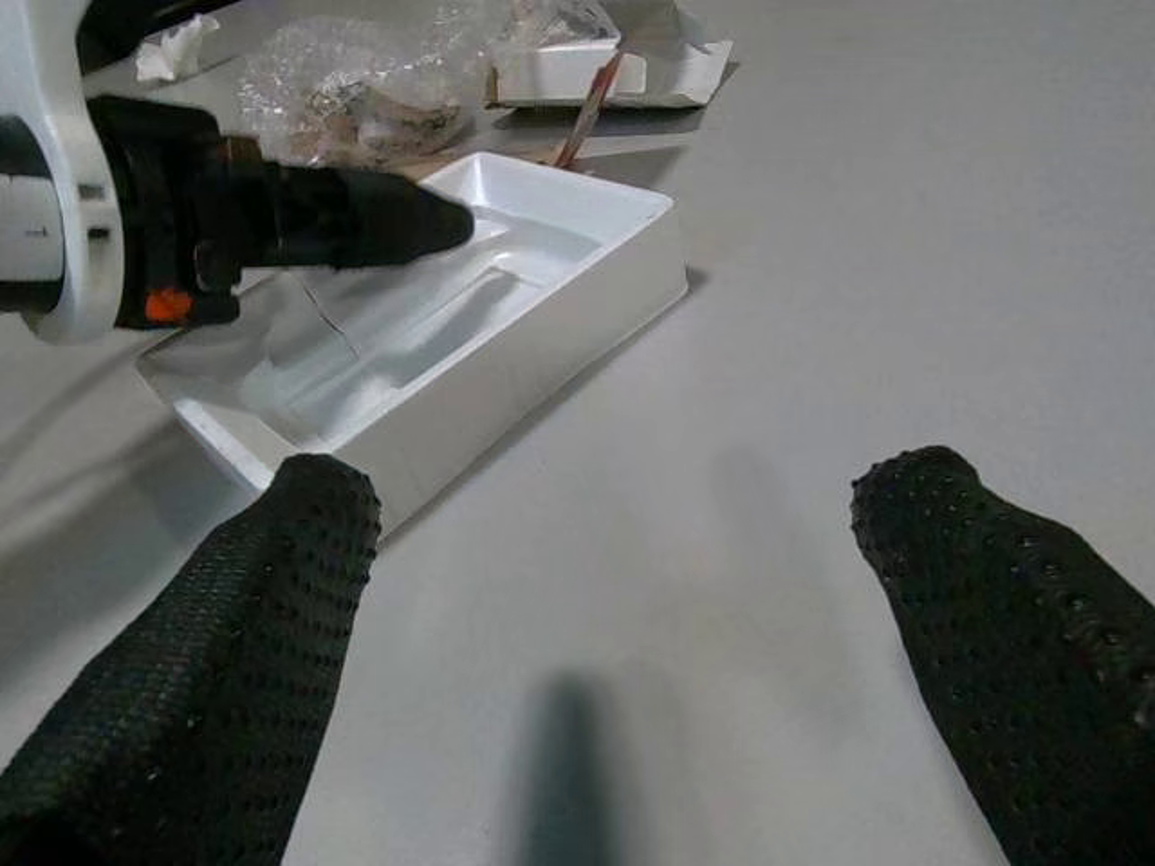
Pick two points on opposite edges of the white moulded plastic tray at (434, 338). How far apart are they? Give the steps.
Actual span ≈ 15.1 cm
Edges: (226, 466), (666, 196)
Apparent span = √((666 − 226)² + (466 − 196)²) = 516 px
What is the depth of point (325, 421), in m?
0.243
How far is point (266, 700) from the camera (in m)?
0.068
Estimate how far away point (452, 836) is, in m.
0.140
